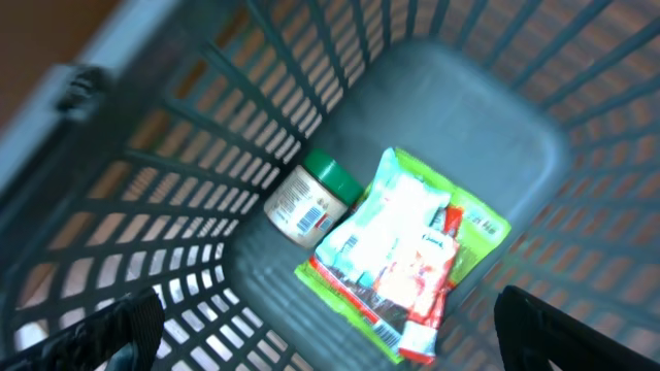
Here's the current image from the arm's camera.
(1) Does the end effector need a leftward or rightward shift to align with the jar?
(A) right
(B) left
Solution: (B) left
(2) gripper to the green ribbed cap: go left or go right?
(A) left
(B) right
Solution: (A) left
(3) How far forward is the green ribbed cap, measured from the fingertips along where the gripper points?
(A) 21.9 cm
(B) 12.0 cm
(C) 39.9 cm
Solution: (A) 21.9 cm
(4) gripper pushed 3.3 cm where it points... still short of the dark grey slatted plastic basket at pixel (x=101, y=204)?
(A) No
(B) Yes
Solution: (B) Yes
